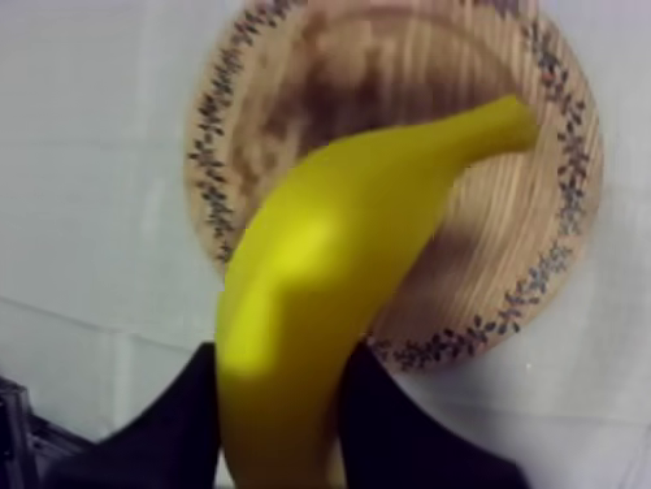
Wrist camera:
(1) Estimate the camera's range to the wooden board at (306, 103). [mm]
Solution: ~360 mm
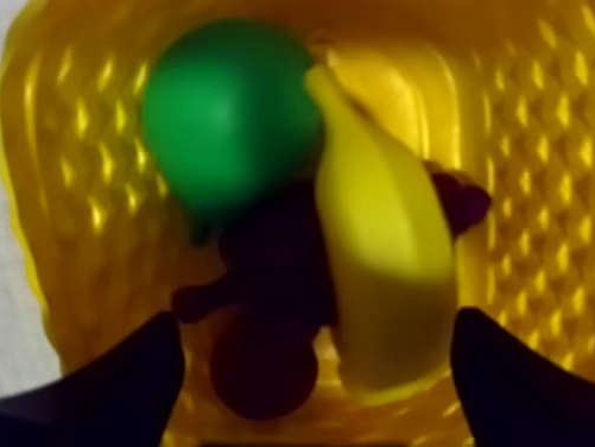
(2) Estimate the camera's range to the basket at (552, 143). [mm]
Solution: ~156 mm
